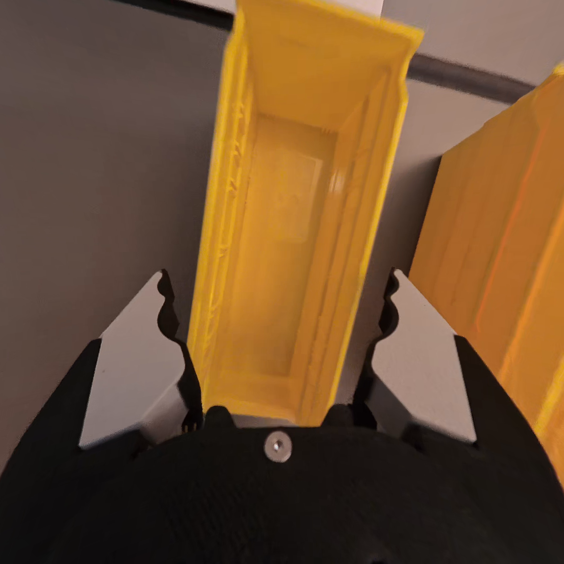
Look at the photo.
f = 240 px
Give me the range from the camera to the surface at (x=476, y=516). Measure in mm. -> I'd say 41mm.
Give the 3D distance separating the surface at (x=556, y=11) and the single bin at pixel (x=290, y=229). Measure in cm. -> It's about 33.6cm.
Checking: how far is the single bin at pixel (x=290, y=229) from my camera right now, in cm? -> Somewhere near 24.5cm.
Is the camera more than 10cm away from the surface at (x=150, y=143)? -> yes
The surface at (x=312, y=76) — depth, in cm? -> The camera is 17.2cm from the surface at (x=312, y=76).
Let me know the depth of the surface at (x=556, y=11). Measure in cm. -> 23.2cm or so.
